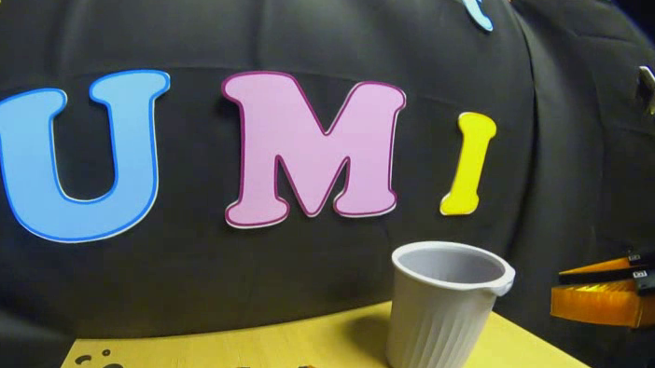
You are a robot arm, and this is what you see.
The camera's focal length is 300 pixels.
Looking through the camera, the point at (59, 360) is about 33.0 centimetres away.
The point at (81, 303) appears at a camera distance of 35.5 centimetres.
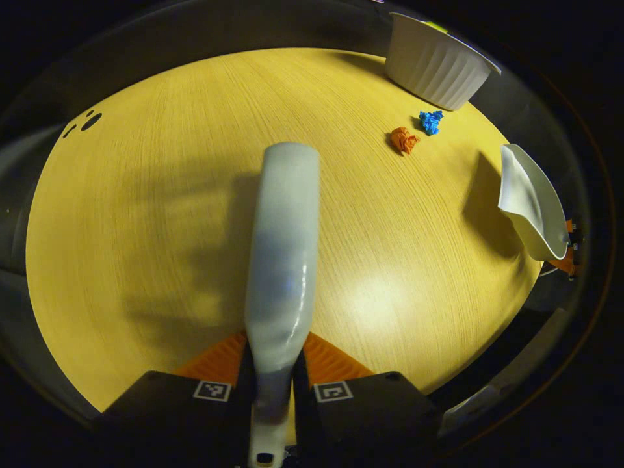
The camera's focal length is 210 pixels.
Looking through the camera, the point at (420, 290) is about 17.5 centimetres away.
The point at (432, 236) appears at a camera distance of 19.1 centimetres.
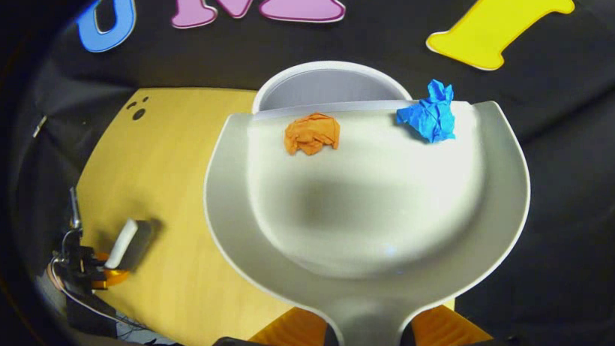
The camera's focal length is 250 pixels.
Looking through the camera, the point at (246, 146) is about 20.6 centimetres away.
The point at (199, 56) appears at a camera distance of 47.9 centimetres.
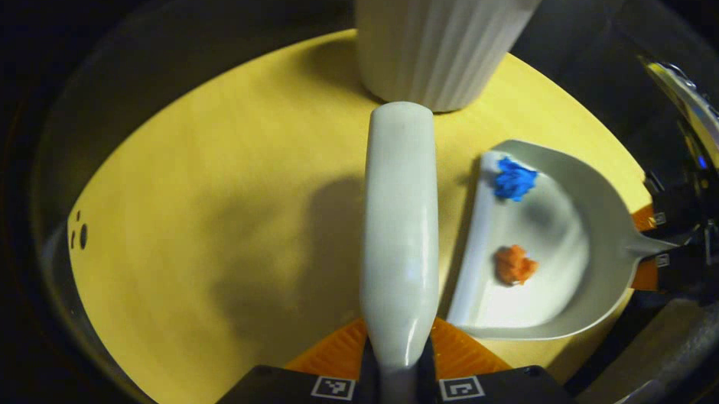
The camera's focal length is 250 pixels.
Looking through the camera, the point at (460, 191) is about 23.4 centimetres away.
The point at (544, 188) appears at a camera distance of 21.8 centimetres.
